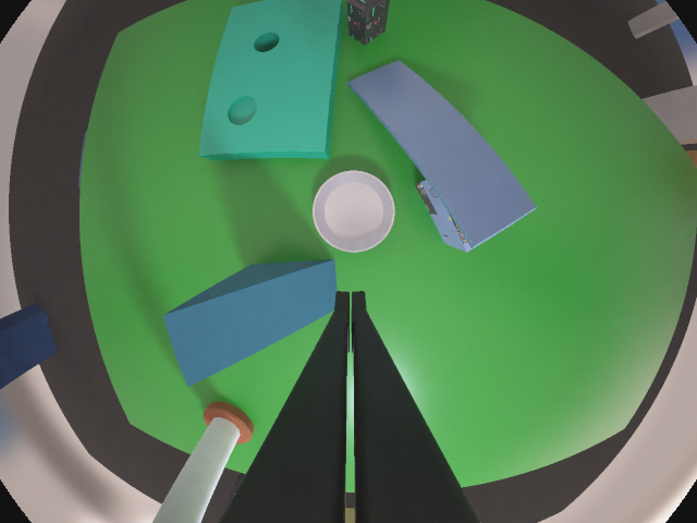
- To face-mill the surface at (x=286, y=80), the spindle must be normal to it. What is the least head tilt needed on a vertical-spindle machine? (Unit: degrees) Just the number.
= 0
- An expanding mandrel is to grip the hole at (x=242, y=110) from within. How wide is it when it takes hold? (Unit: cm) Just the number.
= 3.4
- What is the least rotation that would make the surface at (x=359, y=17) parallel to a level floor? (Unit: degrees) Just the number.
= 90
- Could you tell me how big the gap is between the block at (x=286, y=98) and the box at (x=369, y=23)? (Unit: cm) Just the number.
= 1.0
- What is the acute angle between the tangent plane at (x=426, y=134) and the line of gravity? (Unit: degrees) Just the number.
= 64
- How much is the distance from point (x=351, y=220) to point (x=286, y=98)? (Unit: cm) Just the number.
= 14.6
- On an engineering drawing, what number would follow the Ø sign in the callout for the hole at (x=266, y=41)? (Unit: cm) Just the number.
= 3.0
